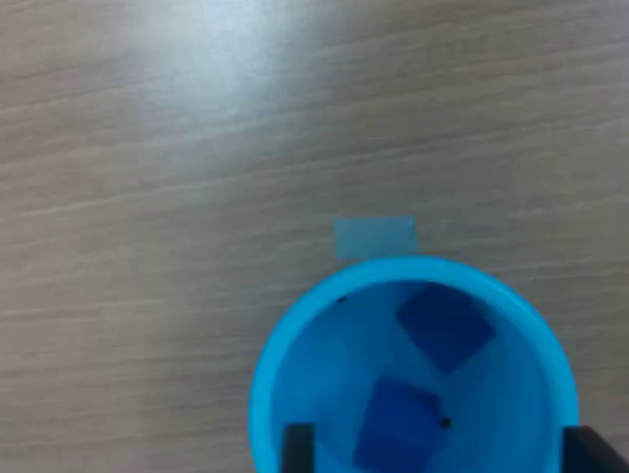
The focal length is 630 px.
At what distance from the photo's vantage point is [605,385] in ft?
0.87

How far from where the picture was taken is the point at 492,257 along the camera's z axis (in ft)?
0.86

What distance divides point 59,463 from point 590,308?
23.5 cm

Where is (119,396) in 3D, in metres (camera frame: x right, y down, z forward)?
(-0.084, 0.069, 0.275)

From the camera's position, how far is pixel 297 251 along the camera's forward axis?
265 mm

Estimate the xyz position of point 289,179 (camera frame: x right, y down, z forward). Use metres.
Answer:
(-0.010, -0.023, 0.262)

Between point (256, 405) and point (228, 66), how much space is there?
5.42 inches

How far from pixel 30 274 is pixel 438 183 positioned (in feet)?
0.58

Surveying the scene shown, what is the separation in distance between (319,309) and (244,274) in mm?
82

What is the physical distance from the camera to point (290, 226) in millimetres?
264

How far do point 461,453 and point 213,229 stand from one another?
0.435 feet

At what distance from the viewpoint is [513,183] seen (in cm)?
25.8

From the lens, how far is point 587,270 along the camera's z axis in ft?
0.85

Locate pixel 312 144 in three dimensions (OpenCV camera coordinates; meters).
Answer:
(-0.001, -0.038, 0.260)

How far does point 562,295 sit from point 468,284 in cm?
9.1

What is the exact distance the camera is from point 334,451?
9.90 inches

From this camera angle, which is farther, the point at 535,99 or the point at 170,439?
the point at 170,439

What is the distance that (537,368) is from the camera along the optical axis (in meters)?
0.20

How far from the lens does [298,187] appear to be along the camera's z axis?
0.26 meters
